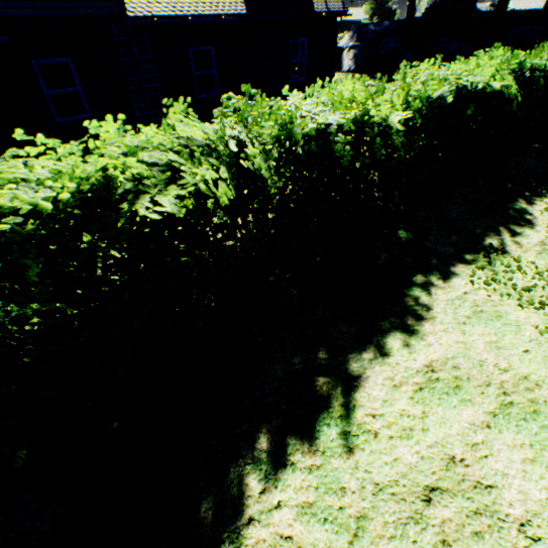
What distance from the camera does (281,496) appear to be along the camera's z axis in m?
2.91

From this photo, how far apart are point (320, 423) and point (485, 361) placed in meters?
2.08

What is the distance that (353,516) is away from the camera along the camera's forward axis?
277 centimetres

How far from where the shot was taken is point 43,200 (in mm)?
2454

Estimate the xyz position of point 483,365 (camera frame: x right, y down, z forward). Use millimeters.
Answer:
(2404, 1057, 3649)

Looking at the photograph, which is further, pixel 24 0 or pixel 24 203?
pixel 24 0

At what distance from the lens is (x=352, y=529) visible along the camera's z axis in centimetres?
270

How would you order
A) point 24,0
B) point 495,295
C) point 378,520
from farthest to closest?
point 24,0 → point 495,295 → point 378,520

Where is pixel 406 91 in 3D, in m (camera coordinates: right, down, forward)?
(2.14, -2.95, 5.30)

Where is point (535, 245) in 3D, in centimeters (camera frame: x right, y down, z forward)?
(463, -49, 570)

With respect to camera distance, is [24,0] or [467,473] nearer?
[467,473]

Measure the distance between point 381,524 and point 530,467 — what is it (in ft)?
4.75

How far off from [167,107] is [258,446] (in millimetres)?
12573

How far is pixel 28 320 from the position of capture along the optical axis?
3.17 metres

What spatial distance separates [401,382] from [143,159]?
366cm

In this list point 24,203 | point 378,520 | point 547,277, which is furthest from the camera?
point 547,277

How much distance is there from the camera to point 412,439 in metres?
3.13

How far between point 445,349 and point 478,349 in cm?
39

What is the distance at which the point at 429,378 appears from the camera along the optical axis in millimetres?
3546

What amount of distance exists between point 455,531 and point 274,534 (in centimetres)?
152

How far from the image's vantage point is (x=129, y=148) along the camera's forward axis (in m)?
2.98

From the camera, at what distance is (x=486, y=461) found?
2.92m

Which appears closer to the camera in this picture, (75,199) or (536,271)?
(75,199)
